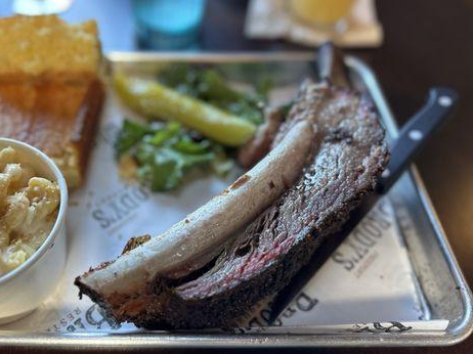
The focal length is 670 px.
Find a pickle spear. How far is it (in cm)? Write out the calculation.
Position in the image: (183, 111)
Edges: (115, 83), (251, 136)
Apparent size = √((251 - 115)² + (136 - 83)²) = 146 px
True size ≈ 11.3 cm
Distance from the camera = focal length · true size / apparent size = 670 · 11.3 / 146 = 51.9 cm
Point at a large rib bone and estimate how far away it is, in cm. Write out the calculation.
Position in the image: (204, 225)
Edges: (97, 301), (314, 135)
Apparent size = √((314 - 97)² + (301 - 135)²) = 273 px
True size ≈ 16.3 cm
Distance from the camera = focal length · true size / apparent size = 670 · 16.3 / 273 = 40.0 cm
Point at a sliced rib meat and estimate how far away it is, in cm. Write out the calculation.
Position in the image: (273, 226)
Edges: (154, 327), (378, 122)
Apparent size = √((378 - 154)² + (327 - 122)²) = 304 px
True size ≈ 18.2 cm
Distance from the camera = focal length · true size / apparent size = 670 · 18.2 / 304 = 40.1 cm
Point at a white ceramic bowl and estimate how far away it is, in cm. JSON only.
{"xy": [7, 285], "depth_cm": 37.8}
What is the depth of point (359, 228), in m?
0.466
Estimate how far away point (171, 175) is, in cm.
48.5
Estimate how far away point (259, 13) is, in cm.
63.1
